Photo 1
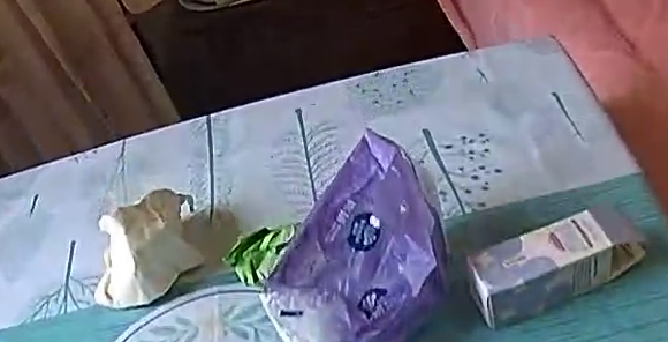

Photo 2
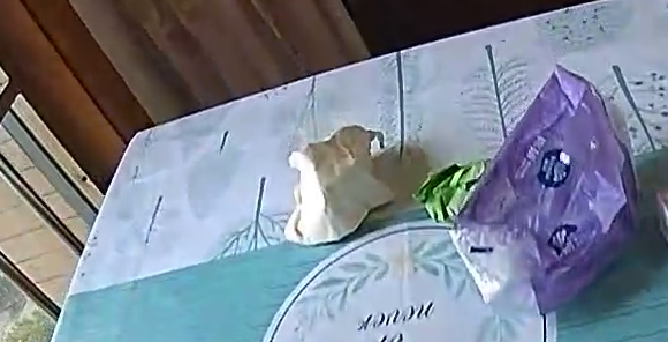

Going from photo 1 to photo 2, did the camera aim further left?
Yes
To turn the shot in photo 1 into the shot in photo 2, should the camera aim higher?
No
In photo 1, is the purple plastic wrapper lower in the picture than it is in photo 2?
Yes
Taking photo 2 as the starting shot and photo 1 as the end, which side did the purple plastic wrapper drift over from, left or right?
Right
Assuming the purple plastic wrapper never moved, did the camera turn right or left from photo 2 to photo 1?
Right
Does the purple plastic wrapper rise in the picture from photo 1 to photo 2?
Yes
